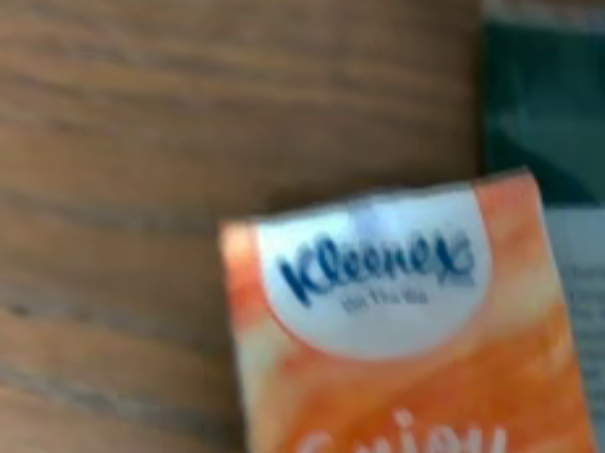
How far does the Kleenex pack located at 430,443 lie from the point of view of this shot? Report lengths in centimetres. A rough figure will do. 12 centimetres
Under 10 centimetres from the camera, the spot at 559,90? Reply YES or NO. NO
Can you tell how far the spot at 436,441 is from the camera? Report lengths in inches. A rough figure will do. 5 inches
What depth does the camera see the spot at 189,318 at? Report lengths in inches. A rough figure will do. 6 inches
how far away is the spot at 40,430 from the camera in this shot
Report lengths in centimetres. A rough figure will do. 15 centimetres
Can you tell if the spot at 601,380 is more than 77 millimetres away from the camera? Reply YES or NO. YES
